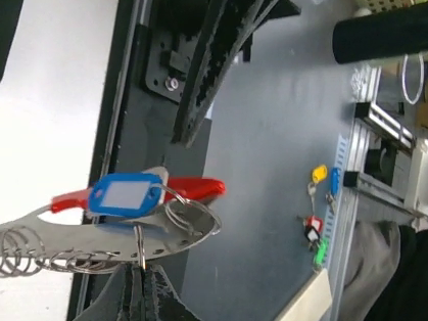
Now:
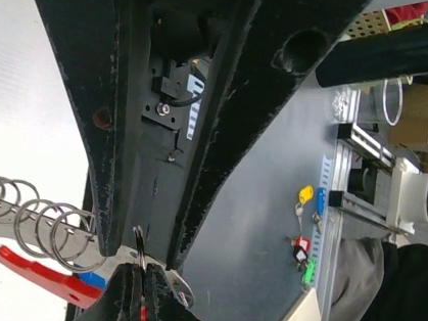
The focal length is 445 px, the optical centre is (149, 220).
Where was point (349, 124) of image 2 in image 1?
[368, 103]
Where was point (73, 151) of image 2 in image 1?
[80, 124]
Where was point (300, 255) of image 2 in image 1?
[312, 235]
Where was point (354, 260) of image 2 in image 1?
[370, 242]
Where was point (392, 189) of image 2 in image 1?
[411, 171]
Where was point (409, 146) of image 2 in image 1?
out of view
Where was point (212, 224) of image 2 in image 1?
[221, 201]
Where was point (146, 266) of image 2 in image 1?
on the gripper
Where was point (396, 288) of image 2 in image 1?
[413, 272]
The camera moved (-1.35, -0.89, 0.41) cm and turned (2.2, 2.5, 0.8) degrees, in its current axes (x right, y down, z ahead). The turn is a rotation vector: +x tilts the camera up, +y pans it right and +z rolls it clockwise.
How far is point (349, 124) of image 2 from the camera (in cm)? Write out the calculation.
In image 1: (368, 103)
Lens distortion: small
Corrected for the turn = (368, 103) rotated by (-2.2, -2.5, -0.8) degrees = (341, 120)
Shift in x = 341 - 349 = -8 px, too small to triangulate
Depth ≈ 80.6 cm
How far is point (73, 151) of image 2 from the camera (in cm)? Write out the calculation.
In image 1: (80, 124)
Lens distortion: small
Corrected for the turn = (80, 124) rotated by (-2.2, -2.5, -0.8) degrees = (59, 142)
Shift in x = 59 - 73 = -14 px
Pixels from centre = 59 - 149 = -90 px
Depth = (focal length · move right - pixels from centre · move ahead) / shift = (445 · (-1.35) - (-90) · 0.41) / (-14) = (-600.75 - (-36.9)) / (-14) = -563.85 / (-14) = 40.3 cm
